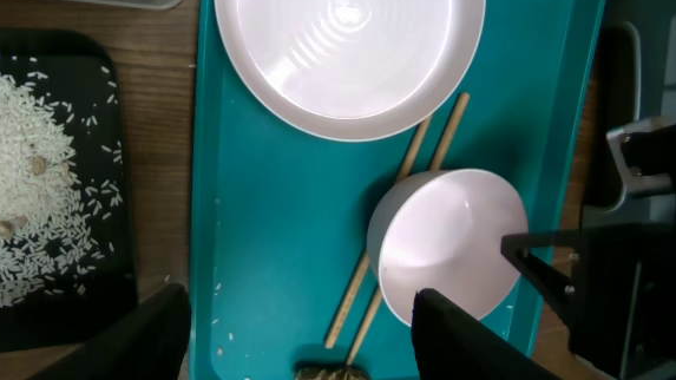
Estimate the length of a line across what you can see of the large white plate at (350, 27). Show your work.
Real span ≈ 17.5 cm
Edges: (225, 47), (476, 47)
Span in the image = 476 - 225 = 251 px
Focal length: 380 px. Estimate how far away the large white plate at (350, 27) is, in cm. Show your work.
Depth = focal length × real span / span in the image = 380 × 17.5 / 251 = 26.5 cm
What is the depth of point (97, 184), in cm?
25.6
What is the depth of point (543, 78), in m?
0.313
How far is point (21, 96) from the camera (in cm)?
23.7
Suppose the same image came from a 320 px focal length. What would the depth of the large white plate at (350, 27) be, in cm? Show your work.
Depth = focal length × real span / span in the image = 320 × 17.5 / 251 = 22.3 cm
